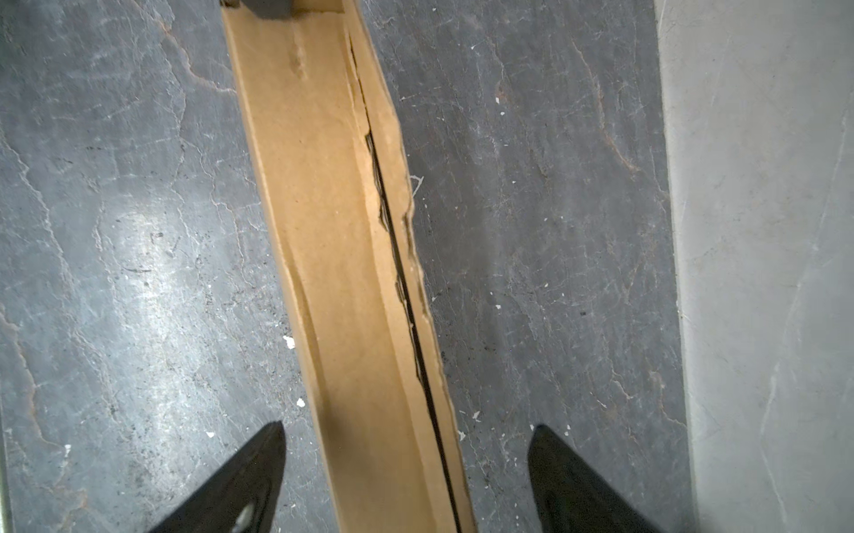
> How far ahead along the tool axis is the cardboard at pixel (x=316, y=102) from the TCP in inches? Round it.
approx. 3 inches
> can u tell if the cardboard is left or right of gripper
left
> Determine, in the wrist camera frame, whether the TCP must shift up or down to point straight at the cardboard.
up
